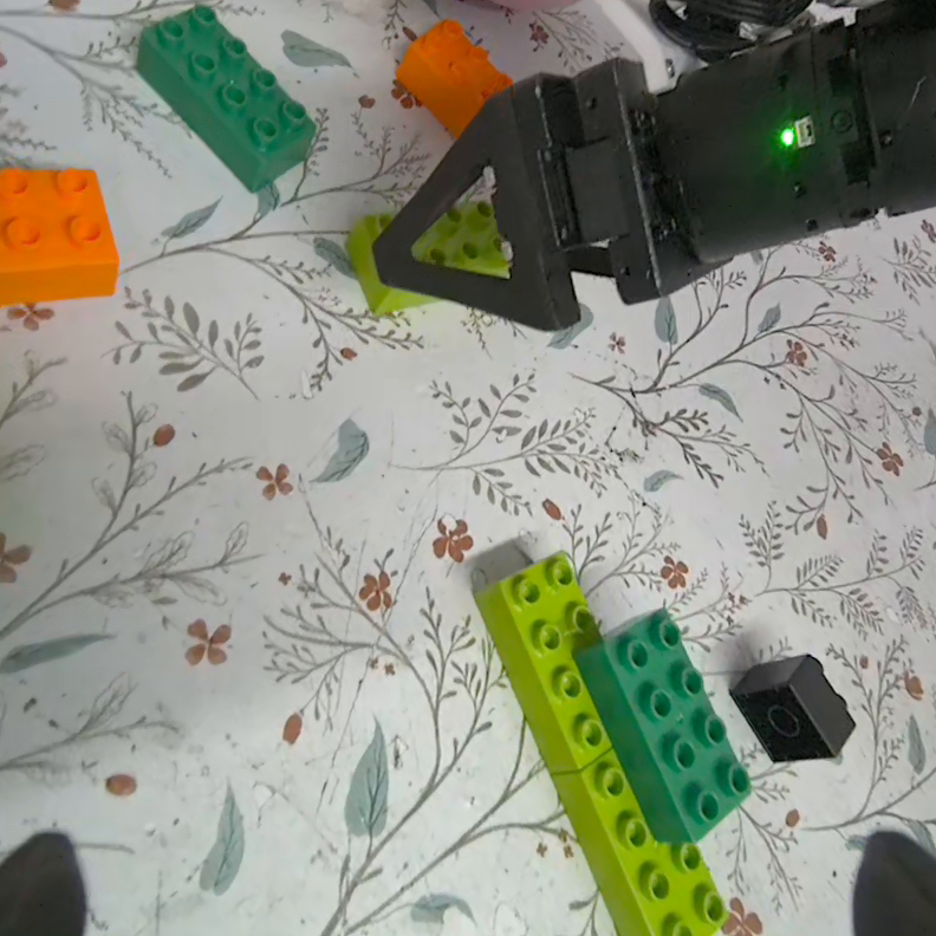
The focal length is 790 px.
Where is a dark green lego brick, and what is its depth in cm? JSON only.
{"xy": [255, 127], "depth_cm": 29.5}
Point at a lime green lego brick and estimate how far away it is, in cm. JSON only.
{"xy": [657, 885], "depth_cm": 26.1}
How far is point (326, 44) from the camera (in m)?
0.36
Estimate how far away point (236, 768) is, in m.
0.24
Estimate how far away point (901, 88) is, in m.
0.20
